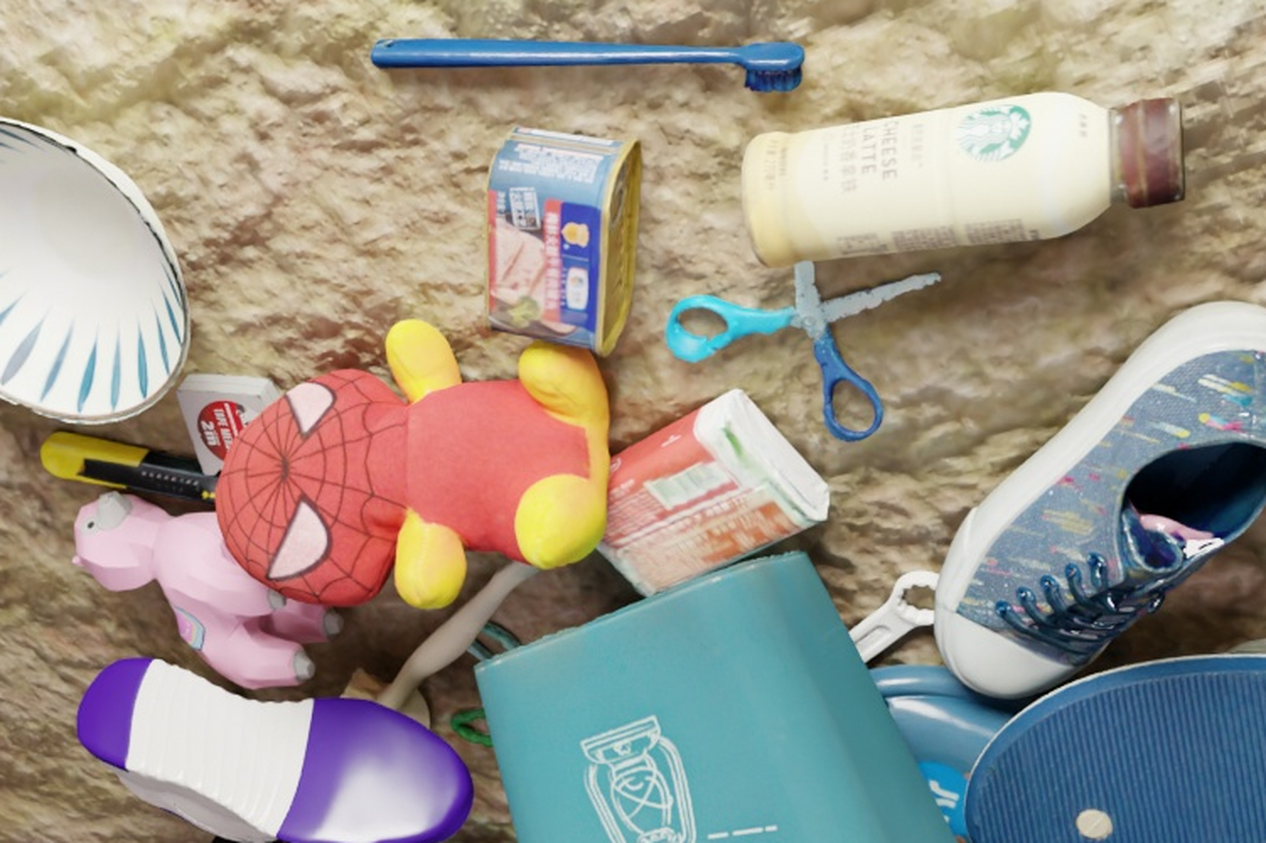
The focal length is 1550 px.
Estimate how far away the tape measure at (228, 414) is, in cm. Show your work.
Opposite edges: (176, 394), (280, 394)
Actual size across the line of sight ~ 5.9 cm
Apparent size = 280 - 176 = 104 px
Distance = focal length * actual size / apparent size = 1550 * 5.9 / 104 = 87.9 cm
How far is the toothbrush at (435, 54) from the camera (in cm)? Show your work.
Opposite edges: (371, 62), (800, 67)
Actual size across the line of sight ~ 18.5 cm
Apparent size = sqrt((800 - 371)**2 + (67 - 62)**2) = 429 px
Distance = focal length * actual size / apparent size = 1550 * 18.5 / 429 = 66.8 cm
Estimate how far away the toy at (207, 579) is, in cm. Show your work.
Opposite edges: (84, 505), (311, 678)
Actual size across the line of sight ~ 17.2 cm
Apparent size = sqrt((311 - 84)**2 + (678 - 505)**2) = 285 px
Distance = focal length * actual size / apparent size = 1550 * 17.2 / 285 = 93.5 cm
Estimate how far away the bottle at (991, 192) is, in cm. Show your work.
Opposite edges: (742, 197), (1181, 152)
Actual size across the line of sight ~ 17.6 cm
Apparent size = sqrt((1181 - 742)**2 + (197 - 152)**2) = 441 px
Distance = focal length * actual size / apparent size = 1550 * 17.6 / 441 = 61.9 cm
